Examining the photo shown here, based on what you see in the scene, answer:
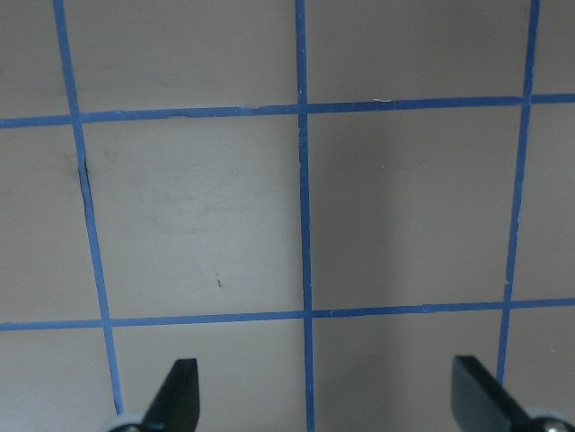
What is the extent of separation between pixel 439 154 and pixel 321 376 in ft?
0.993

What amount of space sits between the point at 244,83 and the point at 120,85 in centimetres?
12.9

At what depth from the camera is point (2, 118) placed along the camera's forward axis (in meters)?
0.439

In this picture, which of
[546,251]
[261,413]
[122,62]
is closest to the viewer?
[122,62]

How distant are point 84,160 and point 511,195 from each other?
47.5 centimetres

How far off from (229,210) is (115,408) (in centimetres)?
29.8

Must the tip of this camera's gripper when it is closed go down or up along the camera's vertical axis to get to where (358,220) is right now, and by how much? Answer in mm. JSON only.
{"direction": "up", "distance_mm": 52}

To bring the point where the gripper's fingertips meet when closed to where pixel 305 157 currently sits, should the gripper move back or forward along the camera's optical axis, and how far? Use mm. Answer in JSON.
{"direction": "forward", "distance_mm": 295}

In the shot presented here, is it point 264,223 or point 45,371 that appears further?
point 45,371

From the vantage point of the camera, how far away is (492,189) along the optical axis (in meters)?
0.468

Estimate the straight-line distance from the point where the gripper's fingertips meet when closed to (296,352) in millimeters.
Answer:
367

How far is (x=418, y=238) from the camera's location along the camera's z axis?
479 millimetres

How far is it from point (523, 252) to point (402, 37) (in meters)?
0.282

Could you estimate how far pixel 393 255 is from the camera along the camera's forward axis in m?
0.483

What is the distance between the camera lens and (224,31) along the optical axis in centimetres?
42.4

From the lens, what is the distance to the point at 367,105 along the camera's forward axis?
0.444 meters

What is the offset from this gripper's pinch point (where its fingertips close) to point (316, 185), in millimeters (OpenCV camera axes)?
(16, -91, 302)

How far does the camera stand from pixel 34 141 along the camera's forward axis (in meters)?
0.446

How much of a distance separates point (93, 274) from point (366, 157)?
33.9 centimetres

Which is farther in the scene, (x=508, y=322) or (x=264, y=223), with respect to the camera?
(x=508, y=322)

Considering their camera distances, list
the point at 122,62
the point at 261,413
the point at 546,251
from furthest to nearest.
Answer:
the point at 261,413, the point at 546,251, the point at 122,62

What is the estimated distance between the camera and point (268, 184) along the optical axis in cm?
46.1

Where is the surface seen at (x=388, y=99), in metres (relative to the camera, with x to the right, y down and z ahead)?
(0.103, -0.123, 0.443)

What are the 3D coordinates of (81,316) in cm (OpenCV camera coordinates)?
(-25.0, 12.0, 49.4)

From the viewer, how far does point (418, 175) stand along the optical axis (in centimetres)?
46.2

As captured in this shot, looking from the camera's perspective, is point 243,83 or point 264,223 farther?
point 264,223

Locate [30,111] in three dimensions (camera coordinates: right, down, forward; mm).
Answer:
(-277, -110, 438)
